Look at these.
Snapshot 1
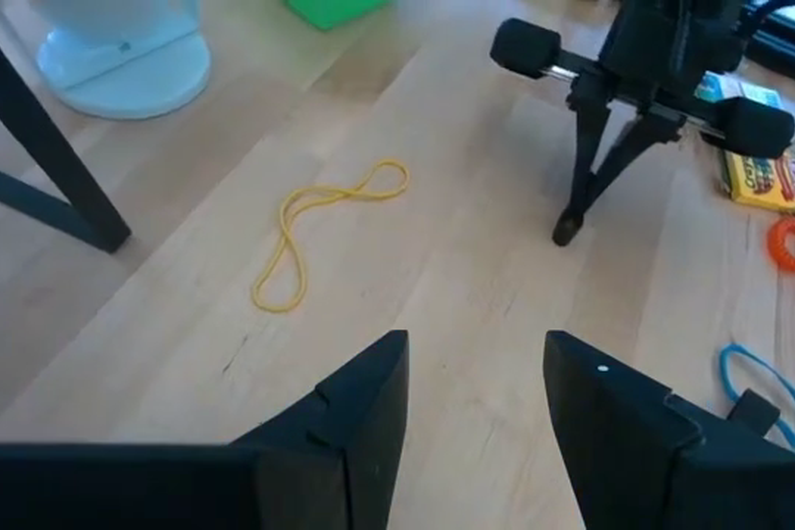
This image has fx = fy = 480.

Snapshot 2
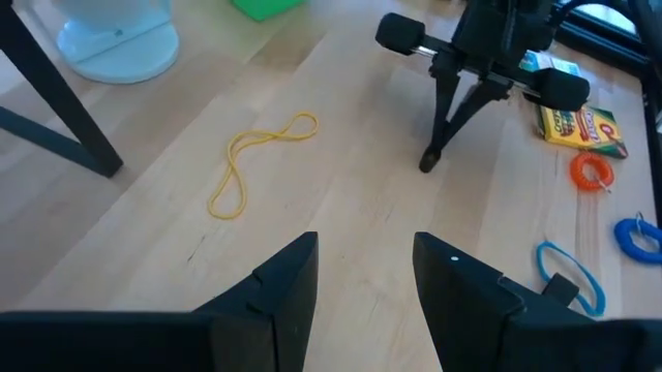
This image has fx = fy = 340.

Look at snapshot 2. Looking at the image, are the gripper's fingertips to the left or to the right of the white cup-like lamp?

right

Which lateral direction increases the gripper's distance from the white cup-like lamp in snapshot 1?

right

